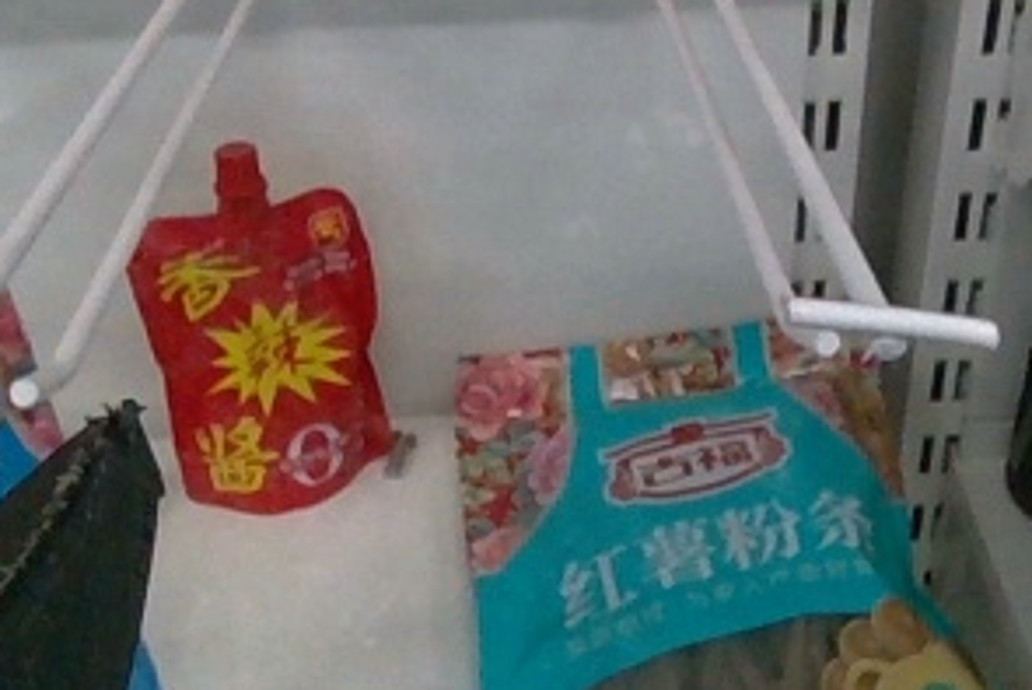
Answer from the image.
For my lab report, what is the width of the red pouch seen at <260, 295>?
About 3.6 inches
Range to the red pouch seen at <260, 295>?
About 22.8 inches
